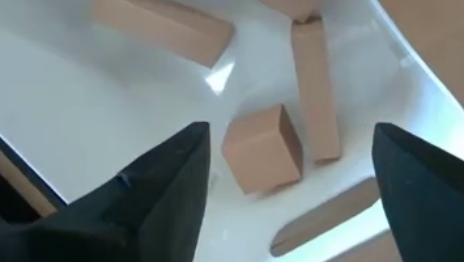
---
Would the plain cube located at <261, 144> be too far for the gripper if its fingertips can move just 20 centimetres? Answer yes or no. No
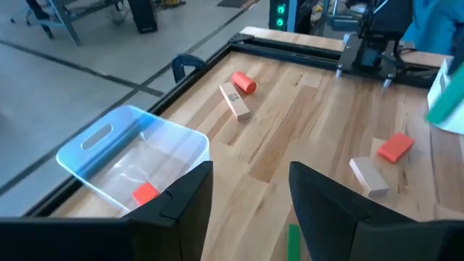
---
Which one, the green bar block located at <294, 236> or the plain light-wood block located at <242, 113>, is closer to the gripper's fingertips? The green bar block
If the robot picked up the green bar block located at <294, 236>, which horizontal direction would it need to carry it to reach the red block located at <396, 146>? Right
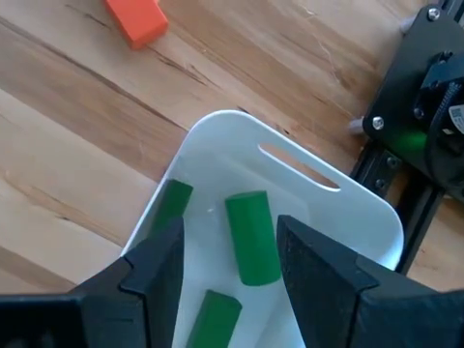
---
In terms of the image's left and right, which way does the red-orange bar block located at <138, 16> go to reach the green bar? Right
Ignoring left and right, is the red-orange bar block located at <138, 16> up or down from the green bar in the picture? Up
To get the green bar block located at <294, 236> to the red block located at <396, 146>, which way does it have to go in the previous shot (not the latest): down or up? Up
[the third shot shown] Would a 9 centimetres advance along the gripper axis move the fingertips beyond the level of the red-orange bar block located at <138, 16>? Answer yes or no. No
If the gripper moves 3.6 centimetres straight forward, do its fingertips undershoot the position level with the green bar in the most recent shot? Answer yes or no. Yes
